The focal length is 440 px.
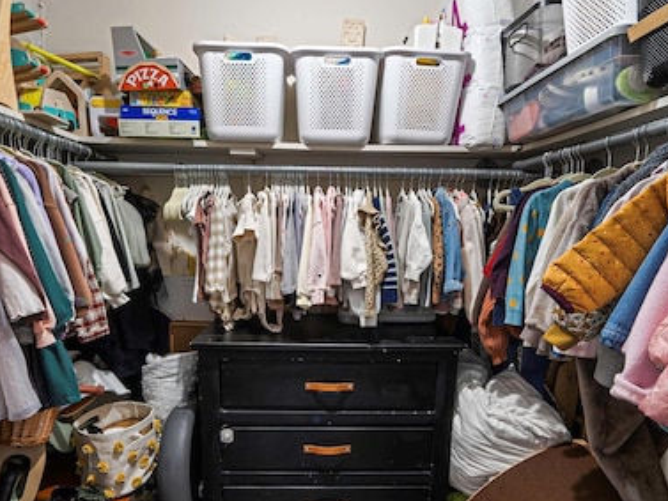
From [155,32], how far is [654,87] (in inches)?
74.3

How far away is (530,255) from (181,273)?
1424 millimetres

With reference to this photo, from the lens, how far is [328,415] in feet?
5.09

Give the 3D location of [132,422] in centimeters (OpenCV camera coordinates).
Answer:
(-79, 68, 164)

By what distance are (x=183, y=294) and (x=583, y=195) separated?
1662mm

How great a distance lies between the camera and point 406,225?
164 centimetres

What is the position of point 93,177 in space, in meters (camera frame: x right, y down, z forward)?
(-0.86, -0.25, 1.56)

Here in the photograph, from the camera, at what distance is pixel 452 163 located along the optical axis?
2080 mm

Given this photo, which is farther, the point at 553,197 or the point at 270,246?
the point at 270,246

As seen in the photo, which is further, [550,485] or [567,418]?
[567,418]

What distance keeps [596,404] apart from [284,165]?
4.64ft

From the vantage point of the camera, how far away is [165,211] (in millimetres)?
1686

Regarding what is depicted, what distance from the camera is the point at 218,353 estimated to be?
1522 millimetres

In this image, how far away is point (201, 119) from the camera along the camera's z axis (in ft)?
5.75

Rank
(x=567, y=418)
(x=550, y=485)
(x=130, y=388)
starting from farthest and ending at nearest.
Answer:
1. (x=130, y=388)
2. (x=567, y=418)
3. (x=550, y=485)

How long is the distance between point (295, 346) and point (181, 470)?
55 centimetres

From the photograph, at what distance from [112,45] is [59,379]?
148 centimetres

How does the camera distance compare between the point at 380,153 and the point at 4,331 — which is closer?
the point at 4,331

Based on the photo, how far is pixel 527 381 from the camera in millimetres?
1562

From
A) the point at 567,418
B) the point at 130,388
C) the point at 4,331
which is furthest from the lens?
the point at 130,388

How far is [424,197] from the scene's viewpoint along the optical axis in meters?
1.69

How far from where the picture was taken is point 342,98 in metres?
1.63

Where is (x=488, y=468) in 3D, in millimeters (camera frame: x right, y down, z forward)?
(532, 760, 1478)
